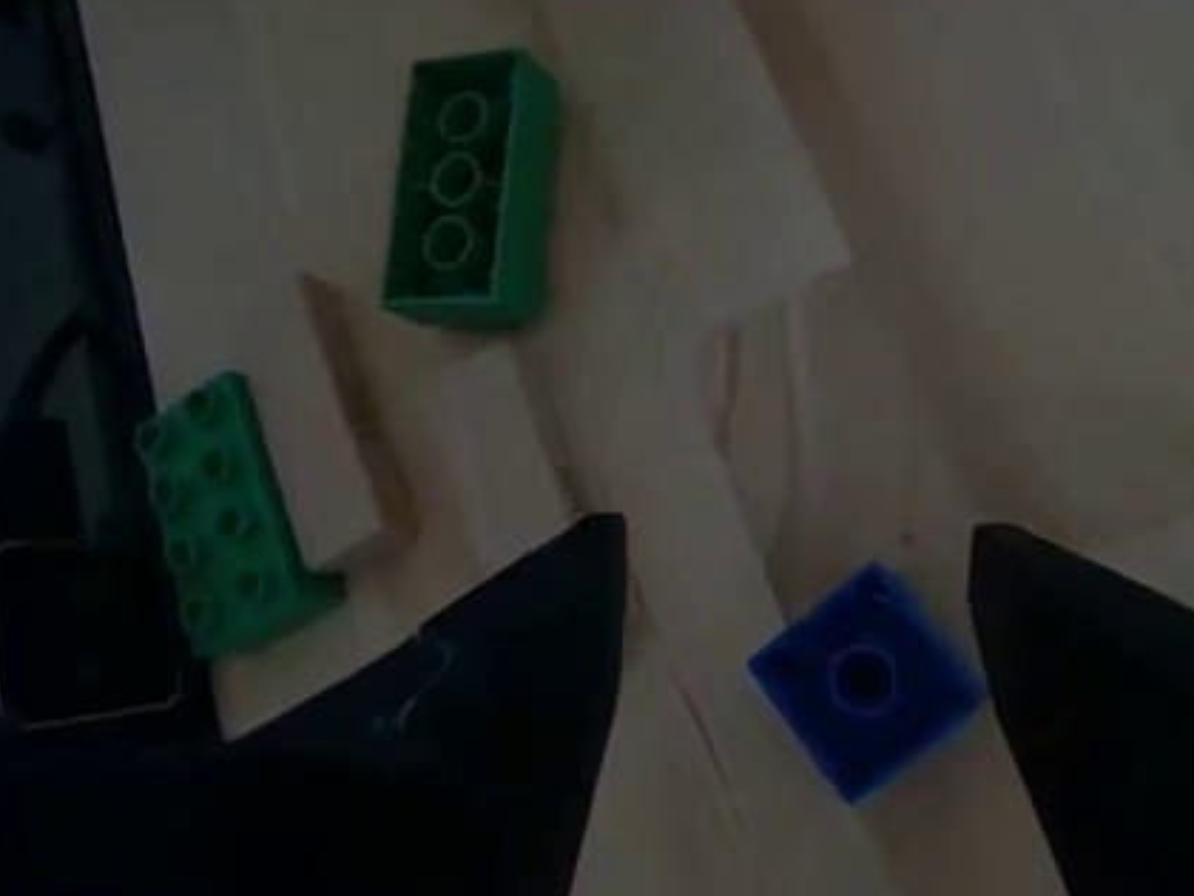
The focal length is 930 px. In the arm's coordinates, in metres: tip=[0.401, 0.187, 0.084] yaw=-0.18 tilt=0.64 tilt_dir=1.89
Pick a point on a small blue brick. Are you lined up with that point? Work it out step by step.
Small blue brick: at (874, 689)
Going straight down, the gripper lands at: (920, 560)
Offset right in the picture ≈ -0.007 m
Offset up in the picture ≈ -0.025 m
Picture right, in the arm's axes = (cos(yaw), sin(yaw)) = (cos(-0.18), sin(-0.18)) = (0.984, -0.179)
Picture up, in the arm's axes = (-sin(yaw), cos(yaw)) = (0.179, 0.984)
Move = offset right * picture right + offset up * picture up = -0.007 * (0.984, -0.179) + (-0.025) * (0.179, 0.984) = (-0.011, -0.023) m
Target = tip + move = (0.401, 0.187) + (-0.011, -0.023) = (0.390, 0.164) m
Length of the move = sqrt((-0.011)^2 + (-0.023)^2) = 0.025 m
Lined up (within 0.02 m)? 0.025 >= 0.02, so no
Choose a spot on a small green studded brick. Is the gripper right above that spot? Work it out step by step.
Small green studded brick: at (248, 590)
Going straight down, the gripper lands at: (920, 560)
Offset right in the picture ≈ -0.154 m
Offset up in the picture ≈ -0.009 m
Picture right, in the arm's axes = (cos(yaw), sin(yaw)) = (cos(-0.18), sin(-0.18)) = (0.984, -0.179)
Picture up, in the arm's axes = (-sin(yaw), cos(yaw)) = (0.179, 0.984)
Move = offset right * picture right + offset up * picture up = -0.154 * (0.984, -0.179) + (-0.009) * (0.179, 0.984) = (-0.153, 0.019) m
Target = tip + move = (0.401, 0.187) + (-0.153, 0.019) = (0.248, 0.206) m
Length of the move = sqrt((-0.153)^2 + 0.019^2) = 0.154 m
Lined up (within 0.02 m)? 0.154 >= 0.02, so no
